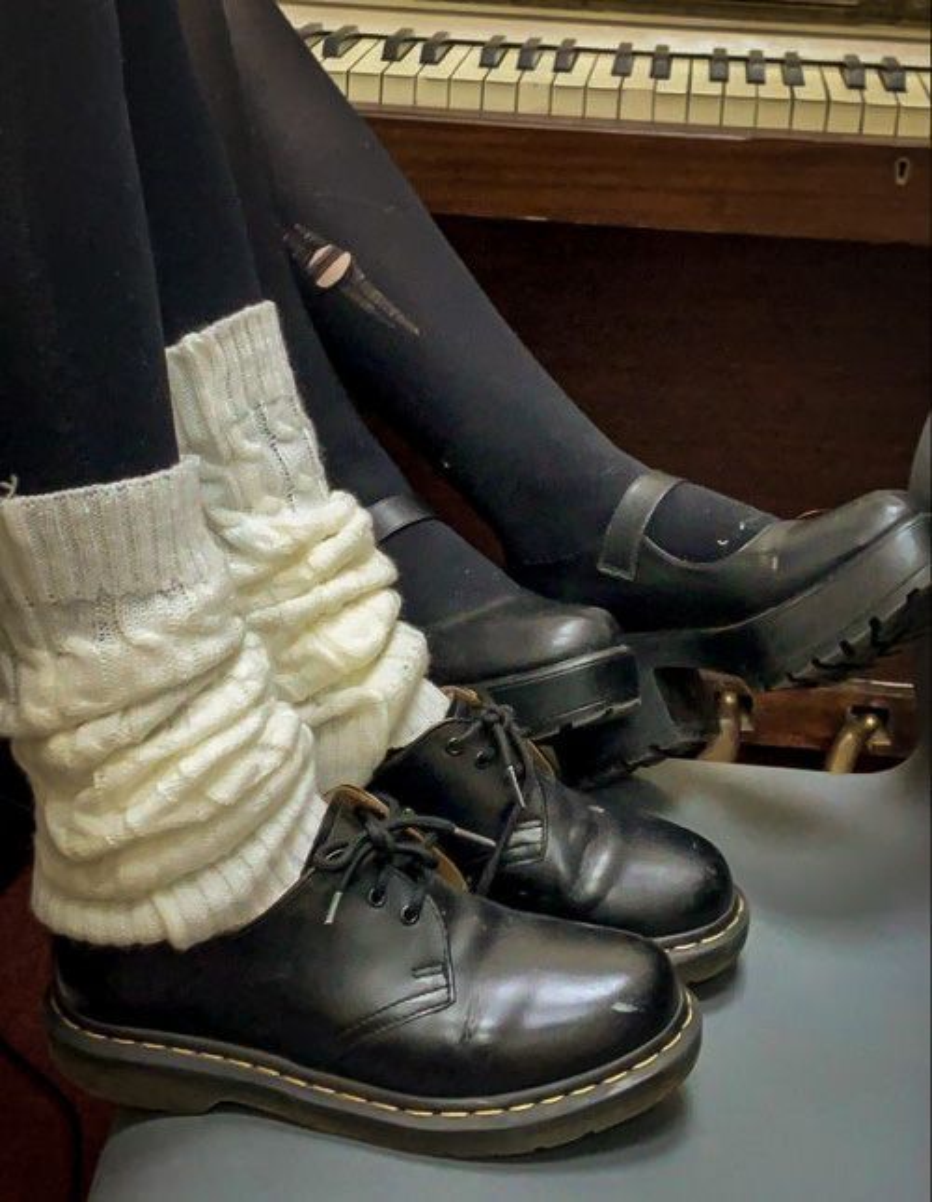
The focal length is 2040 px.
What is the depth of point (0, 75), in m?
0.777
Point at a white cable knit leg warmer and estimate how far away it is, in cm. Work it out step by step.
Location: (299, 548)
Edge pixels: (209, 328), (384, 753)
Size in the image = √((384 − 209)² + (753 − 328)²) = 460 px
Real size ≈ 20.8 cm
Depth = focal length × real size / size in the image = 2040 × 20.8 / 460 = 92.2 cm
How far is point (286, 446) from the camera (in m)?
0.922
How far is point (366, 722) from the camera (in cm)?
95.2
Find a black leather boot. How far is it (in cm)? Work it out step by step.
Location: (384, 1009)
Edge pixels: (49, 997), (698, 1020)
Size in the image = √((698 − 49)² + (1020 − 997)²) = 649 px
Real size ≈ 28.2 cm
Depth = focal length × real size / size in the image = 2040 × 28.2 / 649 = 88.6 cm
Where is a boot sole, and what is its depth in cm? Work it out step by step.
Location: (355, 1102)
Edge pixels: (53, 1057), (657, 1102)
Size in the image = √((657 − 53)² + (1102 − 1057)²) = 606 px
Real size ≈ 25.7 cm
Depth = focal length × real size / size in the image = 2040 × 25.7 / 606 = 86.5 cm
